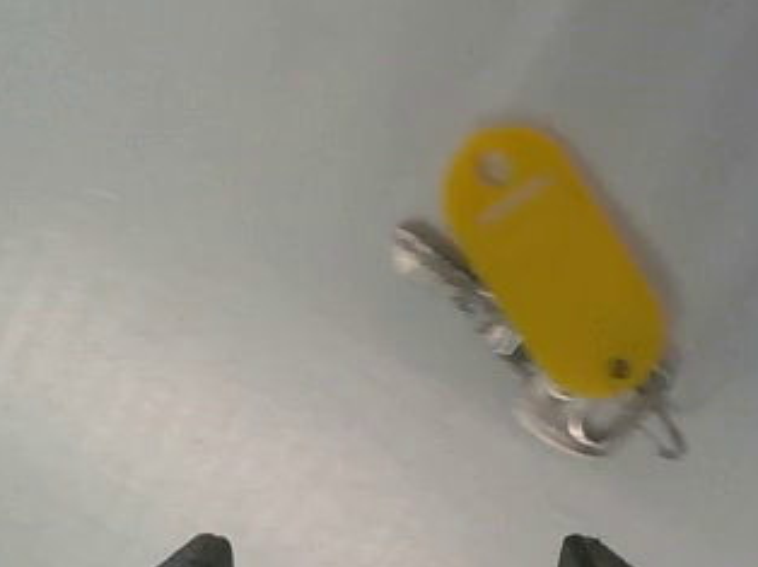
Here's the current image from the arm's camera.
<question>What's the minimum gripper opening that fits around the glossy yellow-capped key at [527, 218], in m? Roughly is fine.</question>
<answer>Approx. 0.02 metres</answer>
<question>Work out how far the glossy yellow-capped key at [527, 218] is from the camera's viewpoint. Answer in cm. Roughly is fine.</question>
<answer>Approx. 17 centimetres</answer>
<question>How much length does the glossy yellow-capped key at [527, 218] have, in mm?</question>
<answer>Approx. 50 millimetres</answer>
